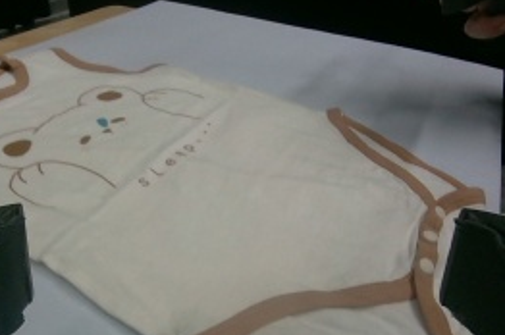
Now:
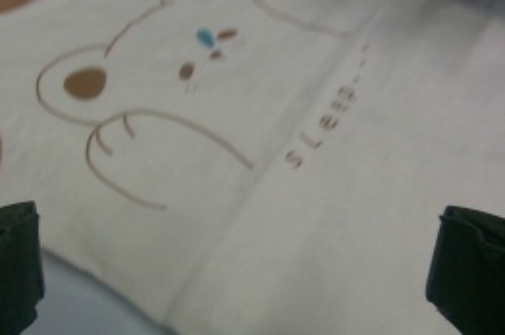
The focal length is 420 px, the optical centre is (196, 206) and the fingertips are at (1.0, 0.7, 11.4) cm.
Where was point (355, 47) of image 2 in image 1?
[201, 124]
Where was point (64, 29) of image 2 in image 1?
[9, 120]
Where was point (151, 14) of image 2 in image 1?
[69, 110]
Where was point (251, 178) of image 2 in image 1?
[113, 191]
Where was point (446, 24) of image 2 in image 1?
[266, 110]
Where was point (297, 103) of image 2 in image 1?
[153, 153]
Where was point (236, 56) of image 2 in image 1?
[120, 131]
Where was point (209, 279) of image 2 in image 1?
[71, 237]
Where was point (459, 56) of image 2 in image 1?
[270, 126]
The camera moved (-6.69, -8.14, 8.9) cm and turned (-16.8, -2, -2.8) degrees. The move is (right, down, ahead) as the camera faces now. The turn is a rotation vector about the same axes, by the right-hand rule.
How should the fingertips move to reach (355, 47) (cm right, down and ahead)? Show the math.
Same point in image 1: (201, 124)
Lens distortion: small
With the camera's turn undone = (201, 124) rotated by (16.8, 2, 2.8) degrees = (225, -15)
Parallax in x = 225 - 355 = -130 px
Pixels from centre = 225 - 196 = 29 px
Depth = (focal length * move right - pixels from centre * move ahead) / parallax = (420 * (-6.69) - 29 * 8.9) / (-130) = (-2809.8 - 258.1) / (-130) = -3067.9 / (-130) = 23.6 cm
Right of the camera = (x - centre x) * depth / focal length = (355 - 196) * 23.6 / 420 = 8.9 cm
Down from the camera = (y - centre y) * depth / focal length = (47 - 206) * 23.6 / 420 = -8.9 cm
Offset = (right, down, depth) - fingertips = (8.9, -8.9, 23.6) - (1.0, 0.7, 11.4) = (7.9, -9.6, 12.2) cm
Between the fingers? no
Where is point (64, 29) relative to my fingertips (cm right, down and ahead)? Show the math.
Same point in image 1: (9, 120)
Lens distortion: small
With the camera's turn undone = (9, 120) rotated by (16.8, 2, 2.8) degrees = (14, -28)
Parallax in y = -28 - 29 = -57 px
Pixels from centre = -28 - 206 = -234 px
Depth = (focal length * move down - pixels from centre * move ahead) / parallax = (420 * (-8.14) - (-234) * 8.9) / (-57) = (-3418.8 - (-2082.6)) / (-57) = -1336.2 / (-57) = 23.4 cm
Right of the camera = (x - centre x) * depth / focal length = (64 - 196) * 23.4 / 420 = -7.4 cm
Down from the camera = (y - centre y) * depth / focal length = (29 - 206) * 23.4 / 420 = -9.9 cm
Offset = (right, down, depth) - fingertips = (-7.4, -9.9, 23.4) - (1.0, 0.7, 11.4) = (-8.4, -10.6, 12.0) cm
Between the fingers? no
